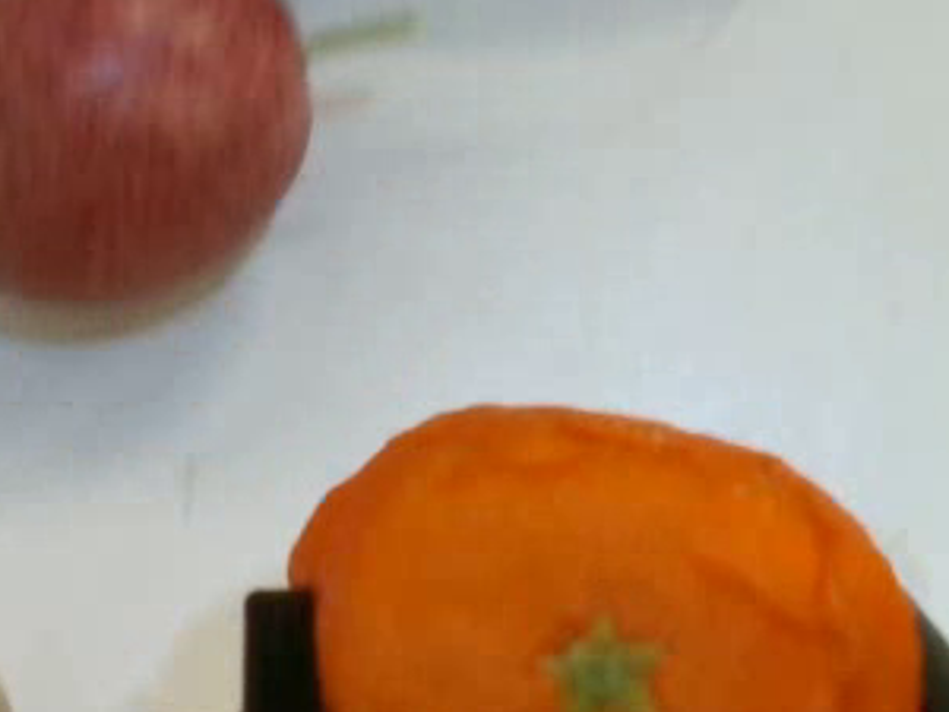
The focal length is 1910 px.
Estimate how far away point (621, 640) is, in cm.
14.9
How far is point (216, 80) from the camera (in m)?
0.288
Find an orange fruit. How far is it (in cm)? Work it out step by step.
Location: (621, 653)
Endpoints: (327, 699), (918, 699)
Apparent size = 918 - 327 = 591 px
Actual size ~ 4.6 cm
Distance from the camera = focal length * actual size / apparent size = 1910 * 4.6 / 591 = 14.9 cm
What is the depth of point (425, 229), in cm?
33.1
